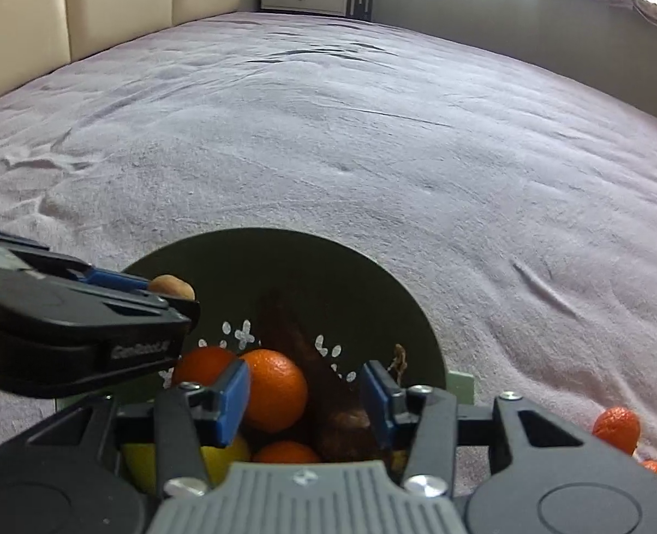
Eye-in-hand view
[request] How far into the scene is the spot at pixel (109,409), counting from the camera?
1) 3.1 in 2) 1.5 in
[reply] 1
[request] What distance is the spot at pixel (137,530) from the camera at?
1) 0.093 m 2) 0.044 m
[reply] 2
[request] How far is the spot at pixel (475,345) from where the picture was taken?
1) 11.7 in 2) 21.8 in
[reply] 1
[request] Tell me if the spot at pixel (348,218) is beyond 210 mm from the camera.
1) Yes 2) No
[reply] 1
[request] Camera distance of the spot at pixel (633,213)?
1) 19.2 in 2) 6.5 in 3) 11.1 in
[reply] 1
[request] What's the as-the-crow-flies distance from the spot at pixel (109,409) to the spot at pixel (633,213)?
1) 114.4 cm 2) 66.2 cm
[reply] 2
